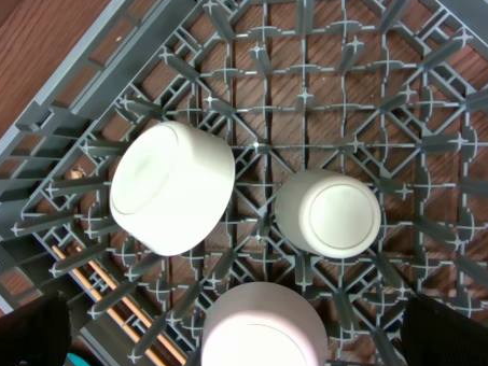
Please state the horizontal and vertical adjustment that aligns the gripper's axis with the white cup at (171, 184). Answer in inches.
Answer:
left by 1.9 in, down by 1.5 in
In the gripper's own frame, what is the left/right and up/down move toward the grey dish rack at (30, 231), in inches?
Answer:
left by 8.6 in, down by 5.1 in
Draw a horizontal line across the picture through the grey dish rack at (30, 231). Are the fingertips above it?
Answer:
no
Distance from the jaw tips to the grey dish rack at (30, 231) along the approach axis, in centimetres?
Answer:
approx. 24.2 cm
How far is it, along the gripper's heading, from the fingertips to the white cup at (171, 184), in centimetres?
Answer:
approx. 16.6 cm
